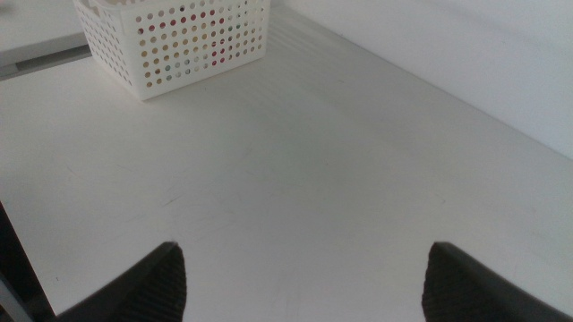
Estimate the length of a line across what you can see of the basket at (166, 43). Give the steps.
Physical size ≈ 27.4 cm
Edges: (91, 50), (265, 50)
Size in the image = 265 − 91 = 174 px
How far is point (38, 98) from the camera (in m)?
0.585
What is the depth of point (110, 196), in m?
0.460
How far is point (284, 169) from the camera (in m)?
0.507
